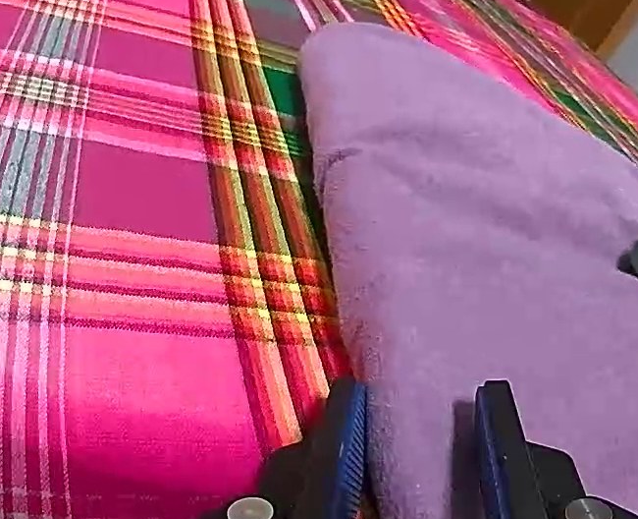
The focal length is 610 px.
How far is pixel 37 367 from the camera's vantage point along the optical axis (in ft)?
0.357

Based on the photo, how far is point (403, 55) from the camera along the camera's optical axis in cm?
22.1

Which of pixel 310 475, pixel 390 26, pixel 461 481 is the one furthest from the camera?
pixel 390 26

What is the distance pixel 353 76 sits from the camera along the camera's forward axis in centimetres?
20.5

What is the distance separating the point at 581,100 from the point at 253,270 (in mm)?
426

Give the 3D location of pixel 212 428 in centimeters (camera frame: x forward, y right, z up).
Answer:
(11.7, -2.2, -3.3)

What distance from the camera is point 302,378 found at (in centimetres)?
13.6

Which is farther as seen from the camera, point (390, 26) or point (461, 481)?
point (390, 26)

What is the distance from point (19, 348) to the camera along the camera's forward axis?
110mm

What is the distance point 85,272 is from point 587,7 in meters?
1.419

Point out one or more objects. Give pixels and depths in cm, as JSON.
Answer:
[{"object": "purple cloth", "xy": [492, 234], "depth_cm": 18.2}]

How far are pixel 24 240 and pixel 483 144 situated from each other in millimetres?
151

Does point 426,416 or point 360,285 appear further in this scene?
point 360,285

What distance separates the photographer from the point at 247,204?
0.174 metres

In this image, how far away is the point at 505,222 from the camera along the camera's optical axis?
0.189m

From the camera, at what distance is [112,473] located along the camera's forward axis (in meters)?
0.101

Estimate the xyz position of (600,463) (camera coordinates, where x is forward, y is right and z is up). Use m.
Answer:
(0.132, 0.068, -0.051)

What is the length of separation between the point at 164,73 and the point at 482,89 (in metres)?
0.120
